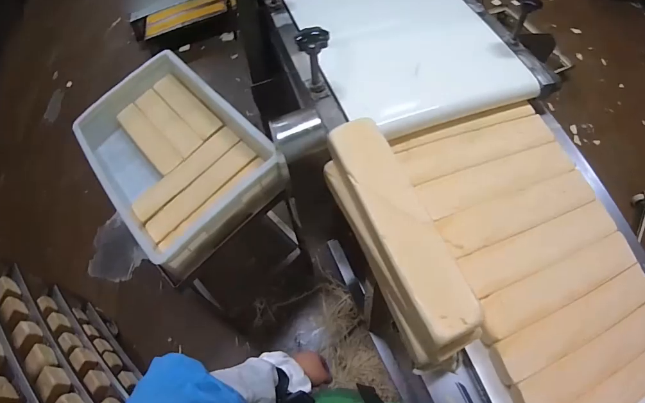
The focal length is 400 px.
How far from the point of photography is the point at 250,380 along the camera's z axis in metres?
0.436

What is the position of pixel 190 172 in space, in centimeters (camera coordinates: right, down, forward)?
(-35.8, -8.3, 102.6)

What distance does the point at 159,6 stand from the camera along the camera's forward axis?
2305mm

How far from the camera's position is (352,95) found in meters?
0.742

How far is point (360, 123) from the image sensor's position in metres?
0.607

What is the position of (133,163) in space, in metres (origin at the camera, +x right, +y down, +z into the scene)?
(-0.575, -0.122, 1.087)

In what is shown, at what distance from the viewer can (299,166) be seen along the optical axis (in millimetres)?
658

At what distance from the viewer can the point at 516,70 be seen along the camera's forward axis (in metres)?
0.750

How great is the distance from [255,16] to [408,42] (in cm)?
44.3

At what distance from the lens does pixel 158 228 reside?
96.3cm

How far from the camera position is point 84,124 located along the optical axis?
3.505ft

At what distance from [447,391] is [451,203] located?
0.319 meters

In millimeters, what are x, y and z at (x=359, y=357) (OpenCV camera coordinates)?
(122, 576, 1380)

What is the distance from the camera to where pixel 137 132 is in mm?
1150

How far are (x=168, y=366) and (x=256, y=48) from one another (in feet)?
2.996
